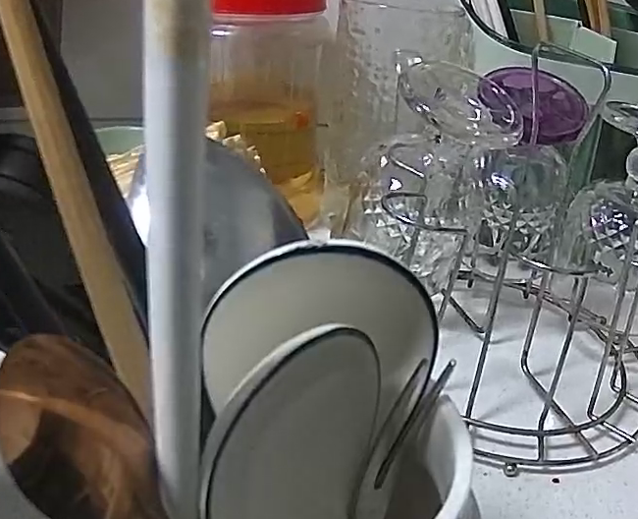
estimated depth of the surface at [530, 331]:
37 cm
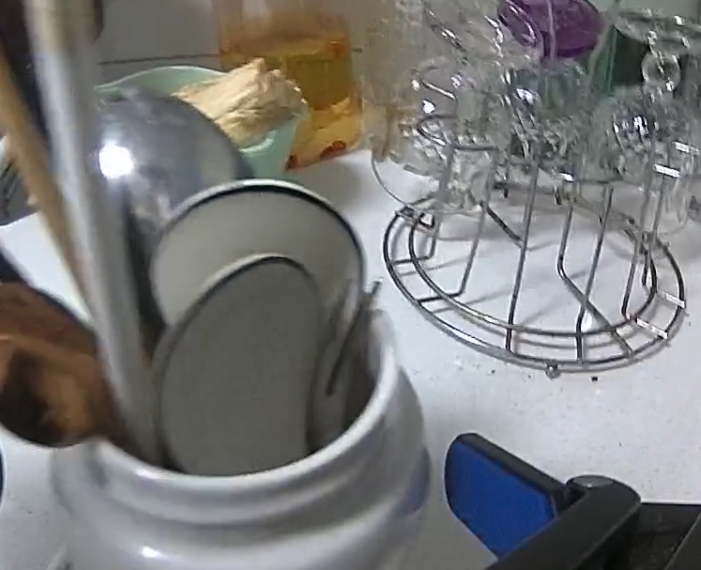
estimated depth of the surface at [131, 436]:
10 cm
